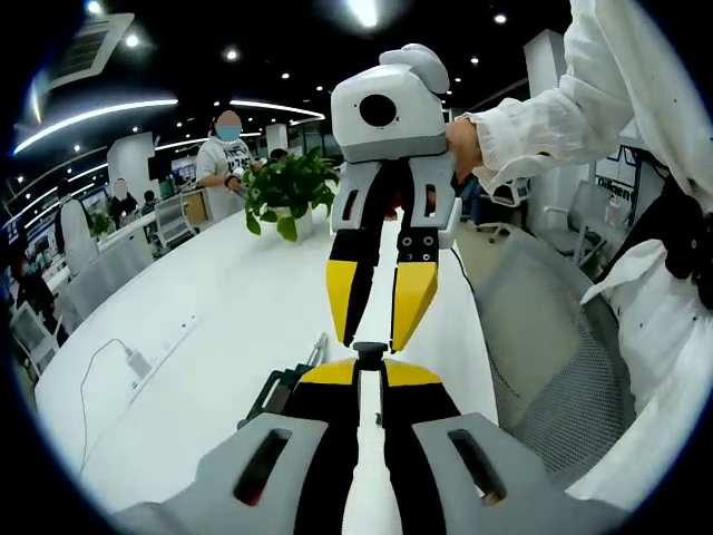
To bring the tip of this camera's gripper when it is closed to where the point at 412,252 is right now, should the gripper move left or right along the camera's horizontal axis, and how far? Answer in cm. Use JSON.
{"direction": "right", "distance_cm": 2.4}

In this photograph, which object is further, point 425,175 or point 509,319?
point 509,319

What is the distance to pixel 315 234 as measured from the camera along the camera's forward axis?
0.845 meters

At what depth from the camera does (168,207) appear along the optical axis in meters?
2.194

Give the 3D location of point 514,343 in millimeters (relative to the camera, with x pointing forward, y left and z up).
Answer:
(286, -226, -123)

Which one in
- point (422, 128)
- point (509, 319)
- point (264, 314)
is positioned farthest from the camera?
point (264, 314)

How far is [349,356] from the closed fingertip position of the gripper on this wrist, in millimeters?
257

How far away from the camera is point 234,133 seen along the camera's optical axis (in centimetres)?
132.1

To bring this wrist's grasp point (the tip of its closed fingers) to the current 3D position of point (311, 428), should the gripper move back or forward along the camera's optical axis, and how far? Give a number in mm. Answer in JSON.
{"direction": "back", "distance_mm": 60}

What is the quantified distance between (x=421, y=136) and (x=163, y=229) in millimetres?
3313

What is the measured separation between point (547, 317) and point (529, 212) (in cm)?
258.0

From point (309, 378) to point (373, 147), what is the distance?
0.151 metres

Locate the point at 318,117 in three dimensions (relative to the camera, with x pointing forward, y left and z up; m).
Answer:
(5.253, 1.196, 3.766)

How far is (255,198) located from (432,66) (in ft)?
2.236

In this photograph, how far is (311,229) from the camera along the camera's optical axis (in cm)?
81.2

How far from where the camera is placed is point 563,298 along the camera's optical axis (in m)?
0.226

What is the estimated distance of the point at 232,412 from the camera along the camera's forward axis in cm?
24.7

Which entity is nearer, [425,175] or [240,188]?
[425,175]

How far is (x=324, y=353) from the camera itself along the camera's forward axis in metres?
0.359

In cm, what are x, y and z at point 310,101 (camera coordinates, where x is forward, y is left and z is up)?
(485.1, 135.2, 403.3)

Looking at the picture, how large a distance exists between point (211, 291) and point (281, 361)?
0.352 metres

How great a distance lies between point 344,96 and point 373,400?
1.086 ft

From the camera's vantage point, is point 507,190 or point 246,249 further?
point 507,190

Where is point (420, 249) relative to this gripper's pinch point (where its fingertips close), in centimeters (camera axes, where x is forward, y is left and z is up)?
(1.7, -2.9, 6.6)

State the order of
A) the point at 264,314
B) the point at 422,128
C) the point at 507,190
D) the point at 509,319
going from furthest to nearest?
the point at 507,190 → the point at 264,314 → the point at 509,319 → the point at 422,128

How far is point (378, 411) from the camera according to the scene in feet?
0.856

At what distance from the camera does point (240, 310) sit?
472 millimetres
